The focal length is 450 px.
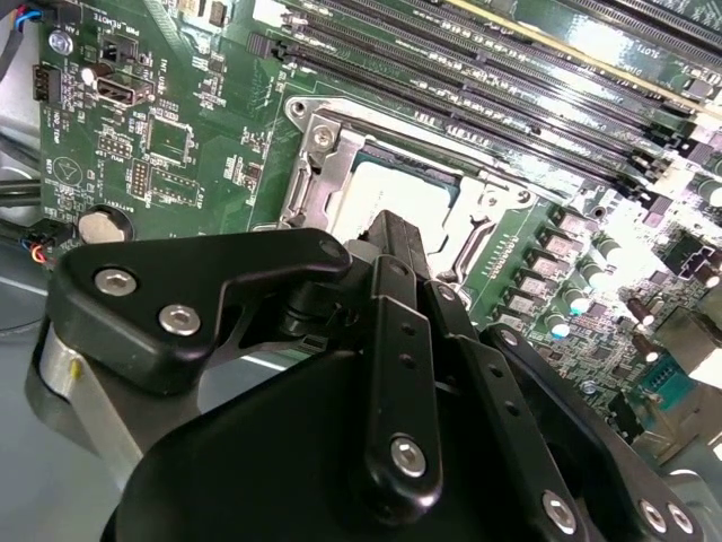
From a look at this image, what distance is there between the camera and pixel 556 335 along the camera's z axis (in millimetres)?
200

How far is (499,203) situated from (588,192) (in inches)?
1.42

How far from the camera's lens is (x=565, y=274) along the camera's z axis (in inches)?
7.61

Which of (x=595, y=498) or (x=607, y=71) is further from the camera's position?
(x=607, y=71)

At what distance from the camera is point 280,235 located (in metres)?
0.111

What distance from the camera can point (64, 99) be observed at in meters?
0.170

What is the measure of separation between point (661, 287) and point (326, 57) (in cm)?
17.0

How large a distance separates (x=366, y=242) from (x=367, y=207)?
26 millimetres

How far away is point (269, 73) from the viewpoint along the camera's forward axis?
0.160 m

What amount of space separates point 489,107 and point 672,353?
0.134 m

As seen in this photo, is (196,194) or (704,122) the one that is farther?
(196,194)

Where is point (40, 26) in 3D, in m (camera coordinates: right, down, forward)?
(-0.114, -0.086, 0.157)

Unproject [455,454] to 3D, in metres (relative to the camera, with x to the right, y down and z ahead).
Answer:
(0.017, 0.033, 0.079)

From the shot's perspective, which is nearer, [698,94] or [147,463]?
[147,463]

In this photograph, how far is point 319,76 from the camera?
15.9cm

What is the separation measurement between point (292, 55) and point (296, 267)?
8.8 centimetres

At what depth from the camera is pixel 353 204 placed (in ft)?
0.575

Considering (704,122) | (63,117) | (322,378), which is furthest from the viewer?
(63,117)

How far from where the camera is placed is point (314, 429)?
0.071 metres

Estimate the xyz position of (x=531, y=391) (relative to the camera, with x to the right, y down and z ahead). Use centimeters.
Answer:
(4.2, 3.0, 10.9)

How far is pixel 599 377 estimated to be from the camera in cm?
22.1

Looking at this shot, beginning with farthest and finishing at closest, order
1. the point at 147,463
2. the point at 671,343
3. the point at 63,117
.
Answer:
the point at 671,343 > the point at 63,117 > the point at 147,463

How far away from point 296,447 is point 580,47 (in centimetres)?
15.4
